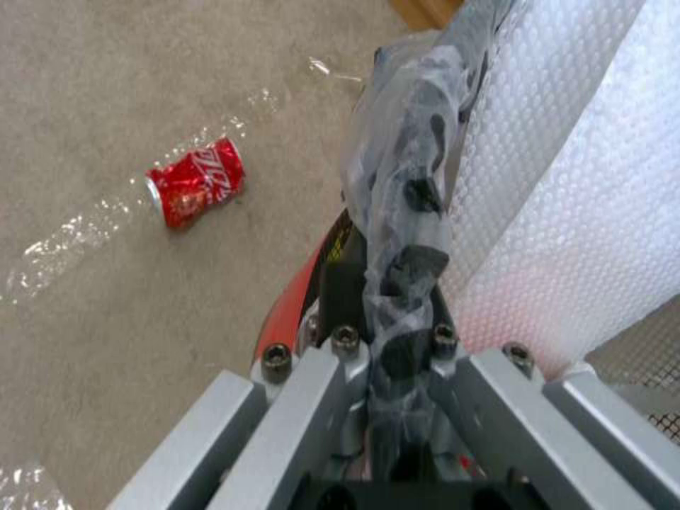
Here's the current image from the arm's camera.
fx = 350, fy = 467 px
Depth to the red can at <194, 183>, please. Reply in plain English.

Estimated at 47.0 centimetres.

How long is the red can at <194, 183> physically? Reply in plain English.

12.0 centimetres.

